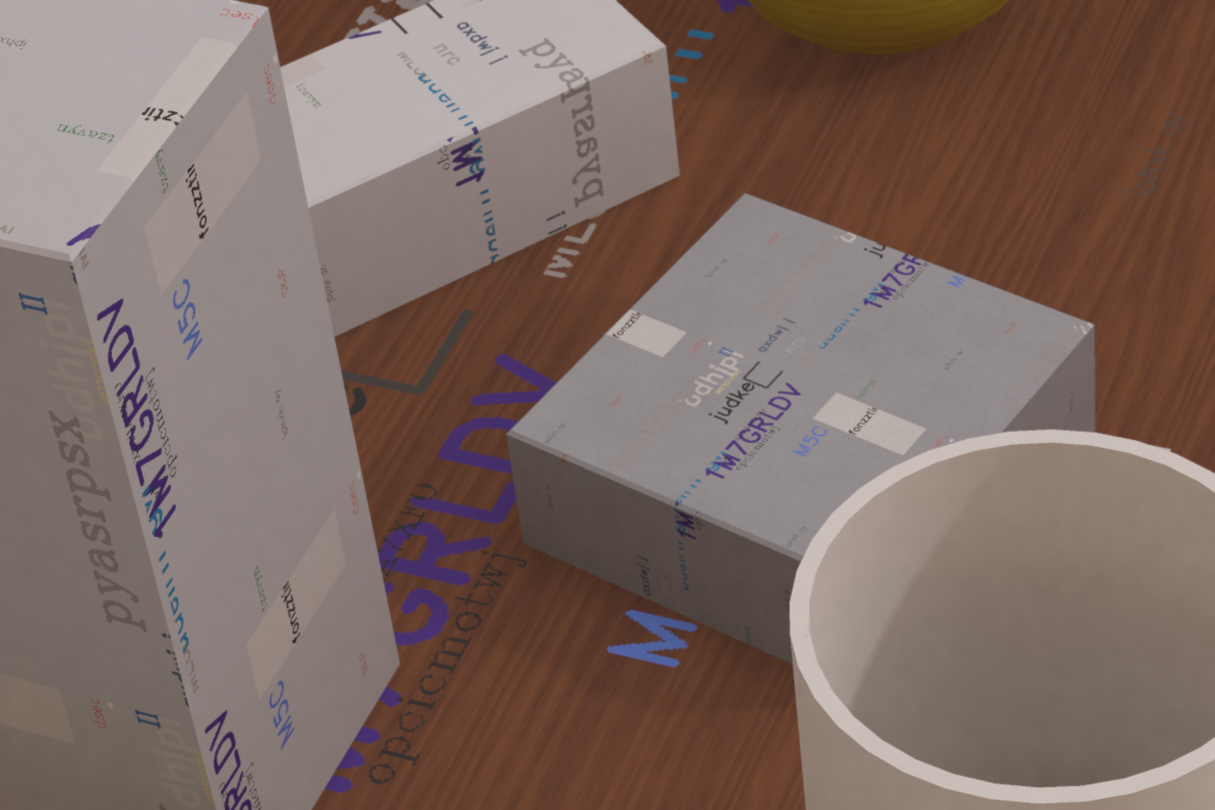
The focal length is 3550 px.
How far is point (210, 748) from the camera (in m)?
0.609
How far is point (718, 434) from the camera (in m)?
0.672
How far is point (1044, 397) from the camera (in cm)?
67.8
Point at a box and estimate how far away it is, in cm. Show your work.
Pixel: (775, 410)
Endpoints: (639, 595), (958, 273)
Size in pixels = sqrt((958 - 639)^2 + (595 - 273)^2) = 453 px
Real size ≈ 9.0 cm
Distance = focal length * real size / size in pixels = 3550 * 9.0 / 453 = 70.5 cm
